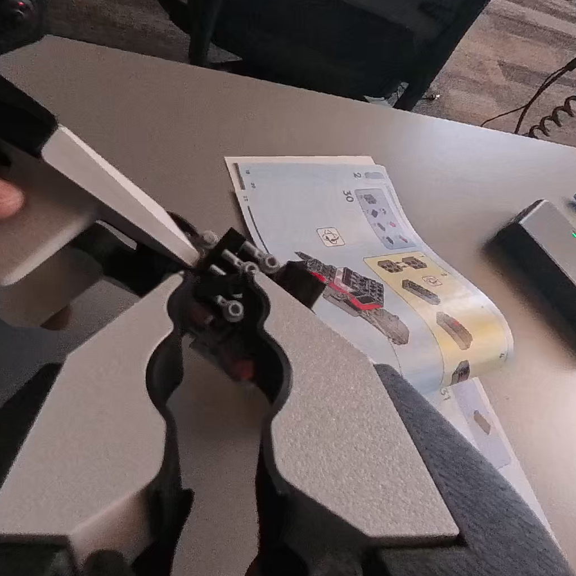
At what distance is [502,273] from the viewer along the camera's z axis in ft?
1.247

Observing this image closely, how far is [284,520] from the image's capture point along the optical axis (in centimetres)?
7.0

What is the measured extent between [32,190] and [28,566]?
131mm

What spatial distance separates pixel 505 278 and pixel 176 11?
812mm

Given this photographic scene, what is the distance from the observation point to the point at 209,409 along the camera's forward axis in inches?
8.98

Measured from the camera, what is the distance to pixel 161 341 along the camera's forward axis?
0.322 ft

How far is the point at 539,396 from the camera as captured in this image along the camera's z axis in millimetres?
336

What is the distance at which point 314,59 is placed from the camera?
0.931 meters

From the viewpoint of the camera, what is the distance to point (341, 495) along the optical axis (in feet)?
0.228

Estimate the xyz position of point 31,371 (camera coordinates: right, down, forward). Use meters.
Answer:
(-0.122, 0.040, 0.197)

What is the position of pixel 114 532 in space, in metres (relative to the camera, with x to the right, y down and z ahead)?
(-0.025, 0.036, 0.061)

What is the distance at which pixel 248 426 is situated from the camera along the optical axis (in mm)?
234

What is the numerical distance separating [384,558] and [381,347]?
0.188 meters

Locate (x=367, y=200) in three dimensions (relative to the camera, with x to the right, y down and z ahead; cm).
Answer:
(5.4, -6.2, 35.0)

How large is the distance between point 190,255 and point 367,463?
0.350ft

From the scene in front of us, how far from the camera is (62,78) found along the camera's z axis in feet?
0.915
